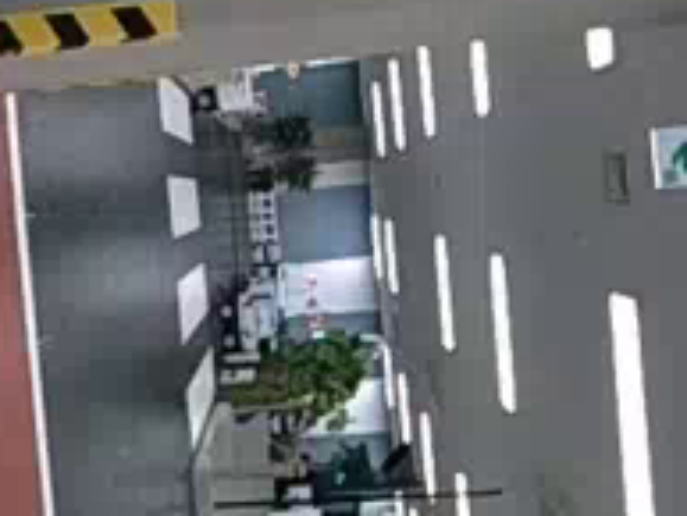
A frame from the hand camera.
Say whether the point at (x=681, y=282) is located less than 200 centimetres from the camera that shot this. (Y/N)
N

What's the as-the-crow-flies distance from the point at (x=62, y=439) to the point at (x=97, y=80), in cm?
about 166.7 centimetres

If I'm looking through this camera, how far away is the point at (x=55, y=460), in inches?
about 127.6 inches

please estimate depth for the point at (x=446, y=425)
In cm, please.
about 829.7 centimetres

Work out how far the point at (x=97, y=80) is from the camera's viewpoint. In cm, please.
about 257.9 centimetres

